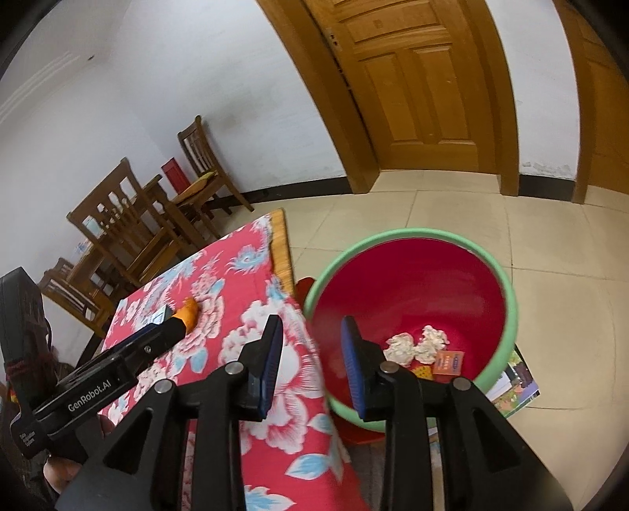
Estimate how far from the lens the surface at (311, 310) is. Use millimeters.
299 mm

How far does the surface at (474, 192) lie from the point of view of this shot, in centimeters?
101.4 cm

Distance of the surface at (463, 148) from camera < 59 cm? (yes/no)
no

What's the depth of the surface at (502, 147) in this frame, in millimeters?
768 mm

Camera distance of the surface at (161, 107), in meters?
1.587 m

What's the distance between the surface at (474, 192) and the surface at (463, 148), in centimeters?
27.3 cm

